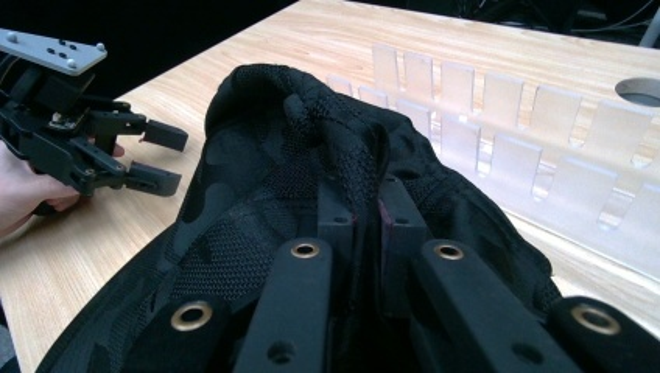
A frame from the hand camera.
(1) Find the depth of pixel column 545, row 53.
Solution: Roughly 0.389 meters.
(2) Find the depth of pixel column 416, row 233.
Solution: Roughly 0.077 meters.
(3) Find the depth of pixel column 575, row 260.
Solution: Roughly 0.218 meters.
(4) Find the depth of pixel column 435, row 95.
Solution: Roughly 0.328 meters.
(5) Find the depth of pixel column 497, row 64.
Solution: Roughly 0.389 meters.
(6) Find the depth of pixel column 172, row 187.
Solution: Roughly 0.289 meters.
